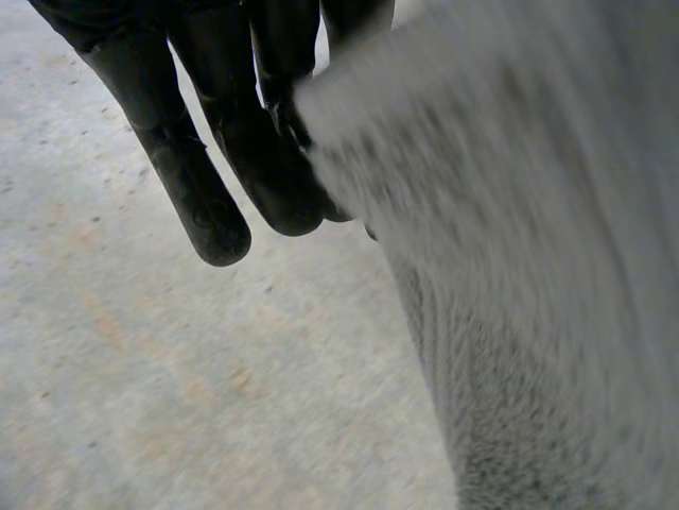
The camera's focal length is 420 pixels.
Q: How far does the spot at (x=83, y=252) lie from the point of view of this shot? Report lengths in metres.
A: Approx. 0.62 m
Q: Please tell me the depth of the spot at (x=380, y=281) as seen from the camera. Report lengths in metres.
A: Approx. 0.68 m
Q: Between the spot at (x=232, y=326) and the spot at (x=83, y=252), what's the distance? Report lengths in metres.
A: Approx. 0.25 m
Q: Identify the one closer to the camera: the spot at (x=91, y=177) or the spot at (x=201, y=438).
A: The spot at (x=201, y=438)
